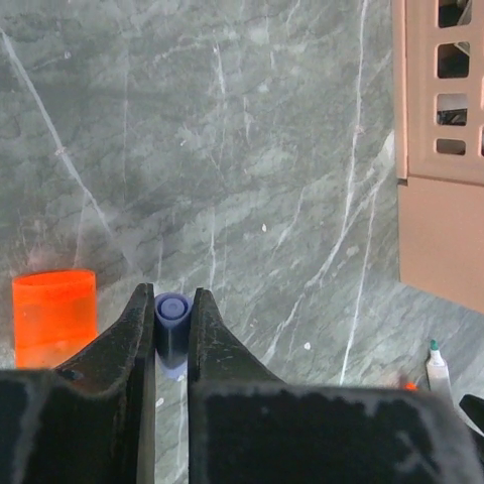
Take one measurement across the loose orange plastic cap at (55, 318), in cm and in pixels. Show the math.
Actual size ≈ 2.6 cm
Edge pixels: (14, 320), (97, 317)
Size in the image = sqrt((97 - 14)^2 + (320 - 317)^2) = 83 px
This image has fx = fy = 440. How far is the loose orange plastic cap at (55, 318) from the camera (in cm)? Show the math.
Distance = focal length * actual size / size in the image = 440 * 2.6 / 83 = 13.8 cm
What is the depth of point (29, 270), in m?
0.14
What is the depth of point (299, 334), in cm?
22.0
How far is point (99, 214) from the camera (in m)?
0.15
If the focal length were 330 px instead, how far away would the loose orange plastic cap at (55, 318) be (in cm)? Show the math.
Distance = focal length * actual size / size in the image = 330 * 2.6 / 83 = 10.3 cm
